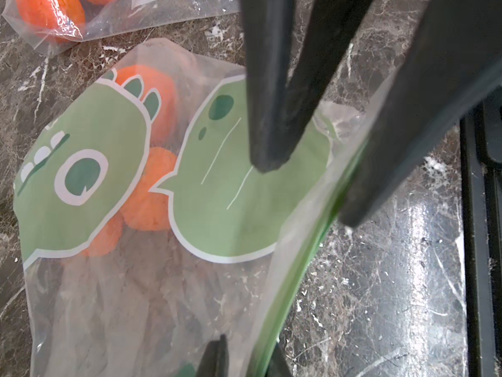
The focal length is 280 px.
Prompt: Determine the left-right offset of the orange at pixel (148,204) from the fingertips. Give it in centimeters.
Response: 6.6 to the left

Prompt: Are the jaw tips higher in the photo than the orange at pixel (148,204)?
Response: no

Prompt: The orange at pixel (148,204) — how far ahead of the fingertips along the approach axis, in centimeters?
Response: 11.3

